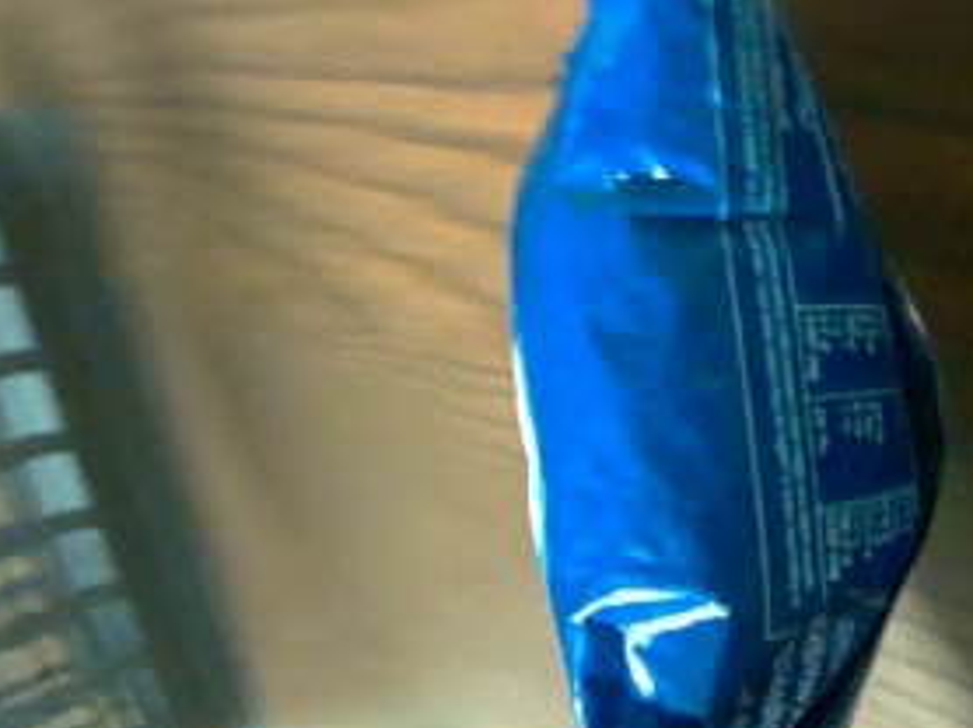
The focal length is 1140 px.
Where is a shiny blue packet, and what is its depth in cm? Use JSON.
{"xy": [722, 355], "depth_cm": 7.8}
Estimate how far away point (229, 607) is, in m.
0.511
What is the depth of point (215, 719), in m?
0.554
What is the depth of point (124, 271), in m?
0.440
